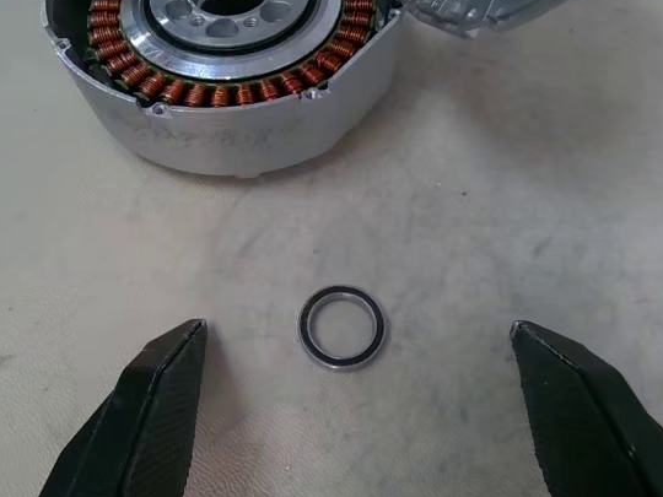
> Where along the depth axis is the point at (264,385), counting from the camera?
10.0 cm, roughly.
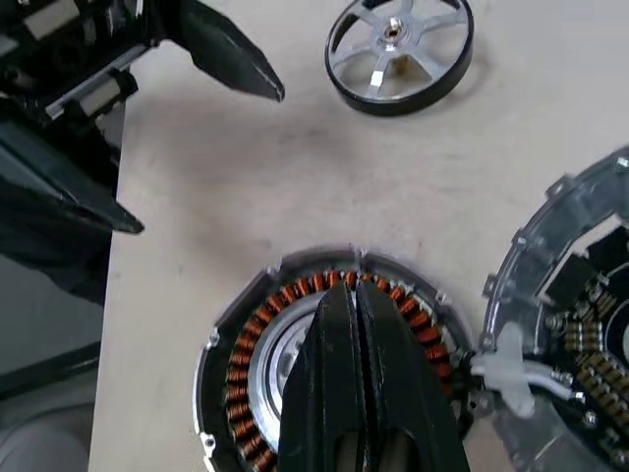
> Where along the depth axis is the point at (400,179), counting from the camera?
19.3 cm, roughly.
